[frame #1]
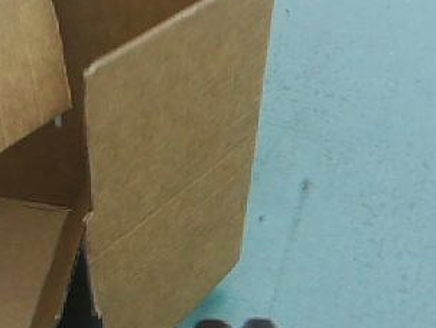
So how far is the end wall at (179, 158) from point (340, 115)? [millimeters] Roughly 225mm
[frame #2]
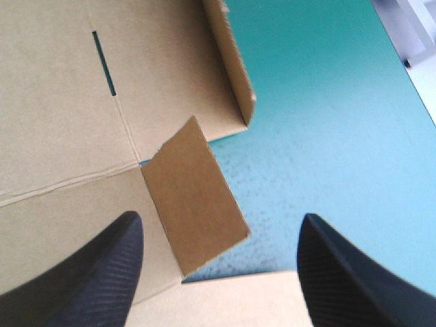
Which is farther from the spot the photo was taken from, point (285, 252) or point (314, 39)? Point (314, 39)
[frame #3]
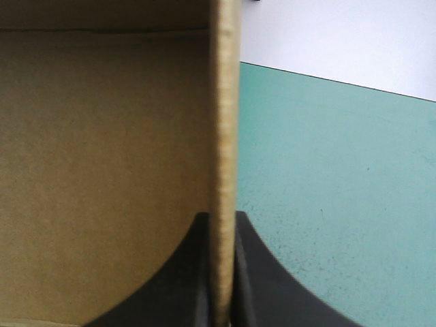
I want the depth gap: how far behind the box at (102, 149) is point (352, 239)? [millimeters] Roughly 222mm
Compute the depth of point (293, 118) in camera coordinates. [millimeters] Roughly 495mm
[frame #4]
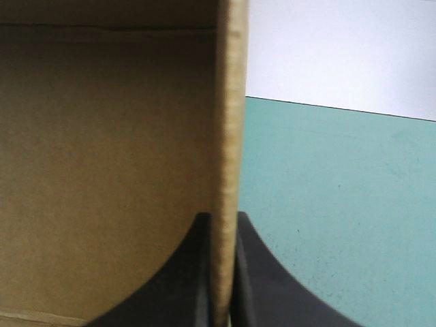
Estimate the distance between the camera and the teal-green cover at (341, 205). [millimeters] Roughly 443mm
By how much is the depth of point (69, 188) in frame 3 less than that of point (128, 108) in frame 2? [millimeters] 97mm
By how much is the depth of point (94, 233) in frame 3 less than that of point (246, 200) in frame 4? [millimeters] 272mm
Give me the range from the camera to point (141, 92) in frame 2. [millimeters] Roughly 288mm
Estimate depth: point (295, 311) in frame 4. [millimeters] Roughly 64mm
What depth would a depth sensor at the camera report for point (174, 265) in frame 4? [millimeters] Roughly 83mm
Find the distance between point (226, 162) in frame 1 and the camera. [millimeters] Roughly 314mm
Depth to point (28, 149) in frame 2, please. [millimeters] Roughly 243mm
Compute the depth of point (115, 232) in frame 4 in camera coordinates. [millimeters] Roughly 185mm
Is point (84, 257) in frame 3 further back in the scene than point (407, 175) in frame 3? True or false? False
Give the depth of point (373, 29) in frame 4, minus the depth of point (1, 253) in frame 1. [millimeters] 163mm
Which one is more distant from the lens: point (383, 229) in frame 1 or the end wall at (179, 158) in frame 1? Point (383, 229) in frame 1
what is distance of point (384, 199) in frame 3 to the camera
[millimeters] Roughly 422mm
